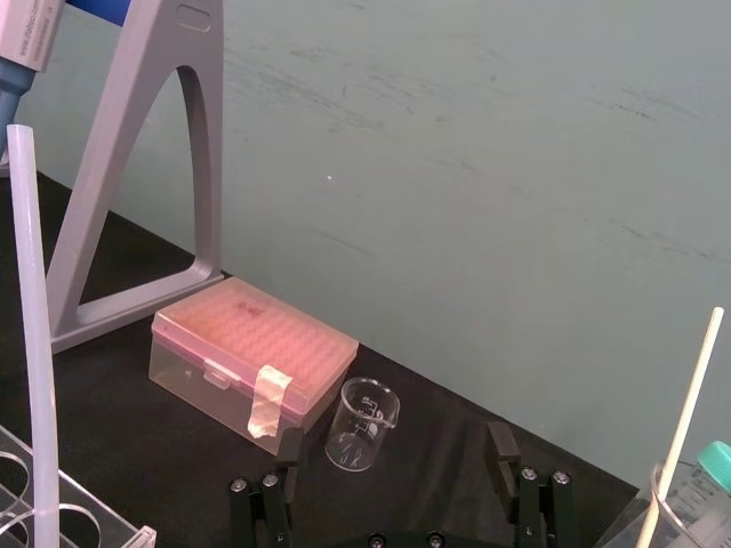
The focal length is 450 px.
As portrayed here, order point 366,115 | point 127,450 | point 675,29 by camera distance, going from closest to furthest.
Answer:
point 127,450
point 675,29
point 366,115

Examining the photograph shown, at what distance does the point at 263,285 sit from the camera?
2.627ft

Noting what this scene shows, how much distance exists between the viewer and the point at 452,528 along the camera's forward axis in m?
0.279

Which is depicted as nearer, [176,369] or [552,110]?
[176,369]

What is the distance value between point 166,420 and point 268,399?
0.228 ft

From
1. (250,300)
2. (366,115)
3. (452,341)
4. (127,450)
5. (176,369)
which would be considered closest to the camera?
(127,450)

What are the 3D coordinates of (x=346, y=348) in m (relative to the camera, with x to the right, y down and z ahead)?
(-0.017, 0.048, 0.320)

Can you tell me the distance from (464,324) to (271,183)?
1.250 ft

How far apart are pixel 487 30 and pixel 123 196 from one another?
0.701 m

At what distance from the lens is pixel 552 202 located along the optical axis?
58.8cm

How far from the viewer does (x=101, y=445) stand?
25.4 centimetres

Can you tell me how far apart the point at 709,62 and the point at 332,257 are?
535 mm

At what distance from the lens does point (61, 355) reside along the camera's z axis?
0.976 feet

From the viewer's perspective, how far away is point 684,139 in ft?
1.699

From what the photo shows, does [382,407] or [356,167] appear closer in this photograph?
[382,407]

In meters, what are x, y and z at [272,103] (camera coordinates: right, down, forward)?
(-0.150, -0.273, 0.687)

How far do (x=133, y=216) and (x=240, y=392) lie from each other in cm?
71.6

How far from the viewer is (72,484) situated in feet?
0.748

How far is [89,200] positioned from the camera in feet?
0.895

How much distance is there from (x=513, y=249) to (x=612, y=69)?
24.4 cm

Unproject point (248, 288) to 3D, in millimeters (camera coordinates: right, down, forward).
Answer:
(-93, 5, 346)

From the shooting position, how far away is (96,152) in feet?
0.882

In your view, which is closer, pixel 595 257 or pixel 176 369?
pixel 176 369
